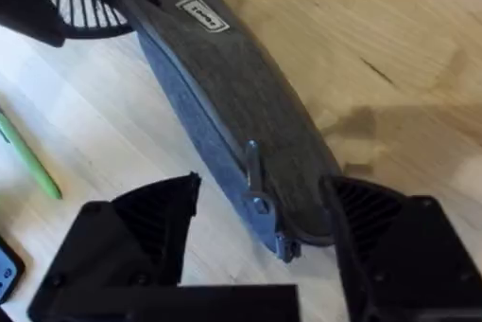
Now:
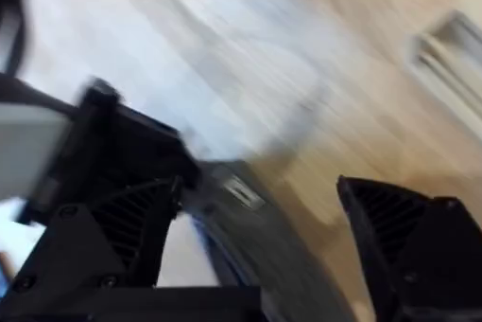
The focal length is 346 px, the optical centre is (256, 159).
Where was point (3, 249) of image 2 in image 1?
out of view
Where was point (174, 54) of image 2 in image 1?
out of view
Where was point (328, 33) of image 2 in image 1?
out of view
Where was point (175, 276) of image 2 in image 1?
[134, 132]
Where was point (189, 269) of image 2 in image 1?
[149, 121]
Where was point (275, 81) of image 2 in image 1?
out of view
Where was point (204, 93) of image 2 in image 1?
out of view
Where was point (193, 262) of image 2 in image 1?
[153, 112]
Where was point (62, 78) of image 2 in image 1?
out of view
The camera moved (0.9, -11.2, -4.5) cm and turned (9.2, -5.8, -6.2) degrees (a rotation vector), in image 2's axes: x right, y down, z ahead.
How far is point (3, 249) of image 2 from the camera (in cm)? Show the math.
Match in image 1: out of view, so can't triangulate
Depth by eye ≈ 49.8 cm
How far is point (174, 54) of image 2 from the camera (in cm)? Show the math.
Match in image 1: out of view, so can't triangulate
Depth by eye ≈ 42.4 cm
